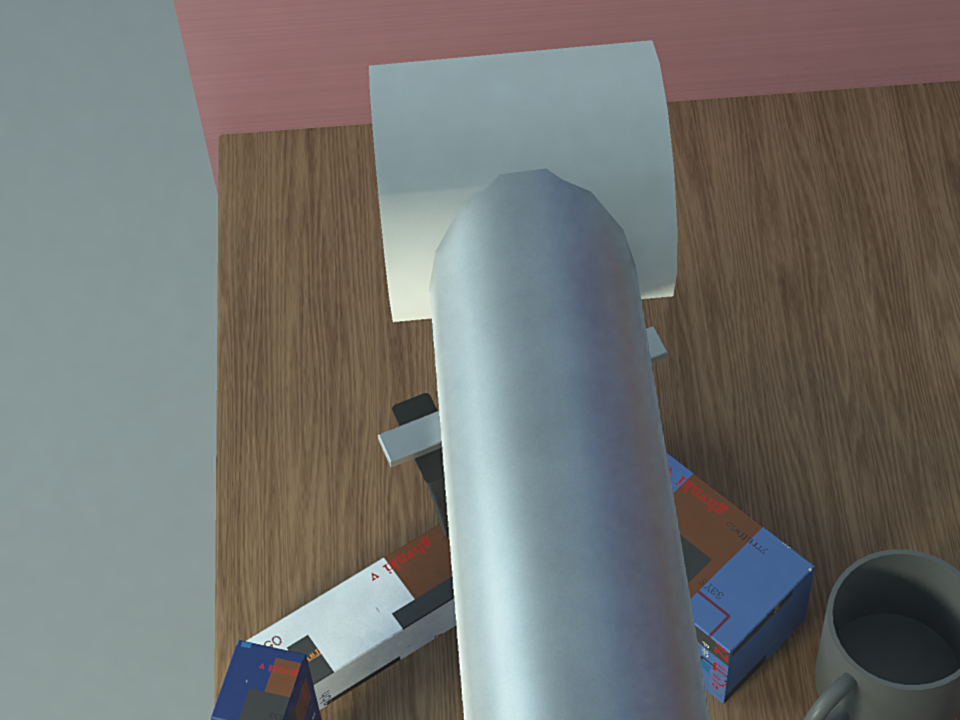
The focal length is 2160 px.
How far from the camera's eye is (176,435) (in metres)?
2.44

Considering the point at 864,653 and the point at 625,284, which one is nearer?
the point at 625,284

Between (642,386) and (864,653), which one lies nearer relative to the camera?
(642,386)

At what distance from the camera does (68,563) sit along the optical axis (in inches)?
92.62

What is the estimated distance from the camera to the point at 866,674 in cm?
118.7

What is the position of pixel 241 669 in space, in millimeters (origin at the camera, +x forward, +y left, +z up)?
(1076, 119, -154)

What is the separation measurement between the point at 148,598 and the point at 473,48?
1042 mm

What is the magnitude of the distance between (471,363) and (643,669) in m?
0.13

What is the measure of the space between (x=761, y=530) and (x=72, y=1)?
1.80m

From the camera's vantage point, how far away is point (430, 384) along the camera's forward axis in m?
1.40

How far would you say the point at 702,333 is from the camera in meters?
1.41

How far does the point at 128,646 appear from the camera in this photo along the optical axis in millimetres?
2294

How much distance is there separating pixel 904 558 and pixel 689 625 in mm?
622

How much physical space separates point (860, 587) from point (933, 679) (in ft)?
0.24

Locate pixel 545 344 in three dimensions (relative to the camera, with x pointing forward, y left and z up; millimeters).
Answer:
(681, -21, 5)

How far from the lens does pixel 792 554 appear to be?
4.069 ft

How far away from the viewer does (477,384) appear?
2.235ft

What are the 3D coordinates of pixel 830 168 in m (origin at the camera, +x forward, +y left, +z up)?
(1.483, -0.241, 0.132)

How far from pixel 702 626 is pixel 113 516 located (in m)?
1.28

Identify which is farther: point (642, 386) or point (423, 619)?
point (423, 619)

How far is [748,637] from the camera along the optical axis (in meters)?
1.22
